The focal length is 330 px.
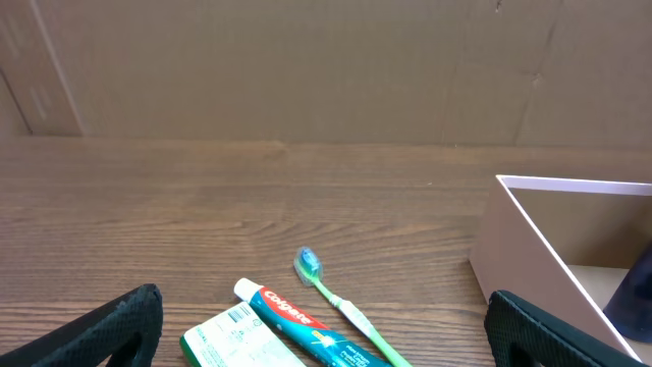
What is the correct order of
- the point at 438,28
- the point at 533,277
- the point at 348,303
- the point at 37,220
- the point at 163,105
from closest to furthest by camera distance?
the point at 533,277 < the point at 348,303 < the point at 37,220 < the point at 438,28 < the point at 163,105

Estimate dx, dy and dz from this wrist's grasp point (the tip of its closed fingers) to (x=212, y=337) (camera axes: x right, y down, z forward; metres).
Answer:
(-0.082, 0.077, 0.144)

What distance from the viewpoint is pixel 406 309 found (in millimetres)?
301

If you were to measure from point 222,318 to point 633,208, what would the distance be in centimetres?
38.5

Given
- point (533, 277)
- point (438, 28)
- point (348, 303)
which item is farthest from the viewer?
point (438, 28)

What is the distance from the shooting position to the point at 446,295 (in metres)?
0.317

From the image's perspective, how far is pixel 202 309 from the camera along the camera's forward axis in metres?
0.295

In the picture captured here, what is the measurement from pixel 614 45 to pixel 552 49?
3.96 inches

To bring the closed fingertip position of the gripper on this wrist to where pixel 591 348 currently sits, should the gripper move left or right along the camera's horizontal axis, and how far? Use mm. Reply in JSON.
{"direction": "right", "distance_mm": 52}

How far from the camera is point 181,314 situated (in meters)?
0.289

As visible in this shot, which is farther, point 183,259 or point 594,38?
point 594,38

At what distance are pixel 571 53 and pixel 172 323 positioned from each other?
0.687 meters

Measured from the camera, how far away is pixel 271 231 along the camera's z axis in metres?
0.391

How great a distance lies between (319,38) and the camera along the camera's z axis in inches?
20.75

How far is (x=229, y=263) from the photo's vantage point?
34.4 centimetres

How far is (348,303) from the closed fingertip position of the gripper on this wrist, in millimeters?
208

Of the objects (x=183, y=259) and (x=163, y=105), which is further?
(x=163, y=105)

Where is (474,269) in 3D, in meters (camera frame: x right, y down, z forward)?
(0.154, 0.088, 0.343)

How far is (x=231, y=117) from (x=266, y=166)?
5.30 inches

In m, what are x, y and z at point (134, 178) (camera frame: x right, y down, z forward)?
(-0.284, -0.009, 0.488)

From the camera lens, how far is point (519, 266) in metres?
0.256

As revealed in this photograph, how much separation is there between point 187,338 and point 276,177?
0.292 meters

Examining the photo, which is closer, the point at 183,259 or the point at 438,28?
the point at 183,259

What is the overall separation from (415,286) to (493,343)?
0.242 metres

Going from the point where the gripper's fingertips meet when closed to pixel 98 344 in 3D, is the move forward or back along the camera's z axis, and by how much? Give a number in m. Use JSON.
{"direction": "back", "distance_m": 0.026}

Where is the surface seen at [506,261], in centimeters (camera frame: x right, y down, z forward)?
(15.1, 6.4, 27.6)

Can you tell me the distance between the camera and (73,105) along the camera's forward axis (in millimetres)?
580
